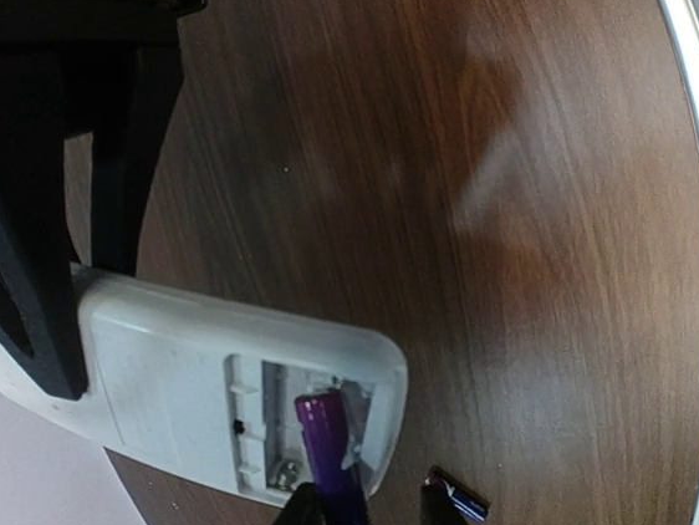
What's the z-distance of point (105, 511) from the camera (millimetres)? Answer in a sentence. Looking through the camera, point (105, 511) is about 533 millimetres away.
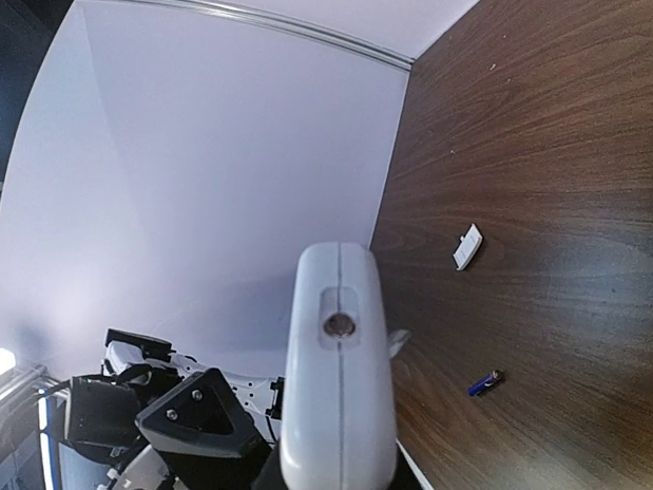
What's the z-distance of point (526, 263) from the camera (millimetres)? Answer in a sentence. Looking through the camera, point (526, 263) is about 298 millimetres away.
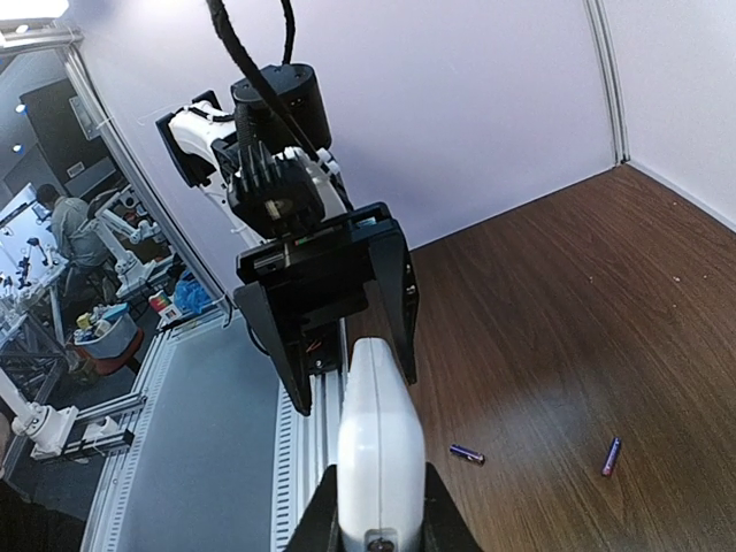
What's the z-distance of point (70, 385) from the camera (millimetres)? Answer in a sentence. Looking through the camera, point (70, 385) is about 2583 millimetres away.
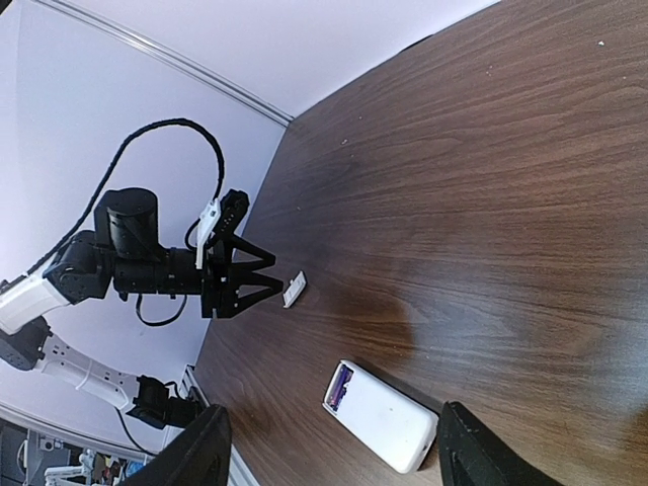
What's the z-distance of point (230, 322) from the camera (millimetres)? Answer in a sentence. Looking through the camera, point (230, 322) is about 663 millimetres away.
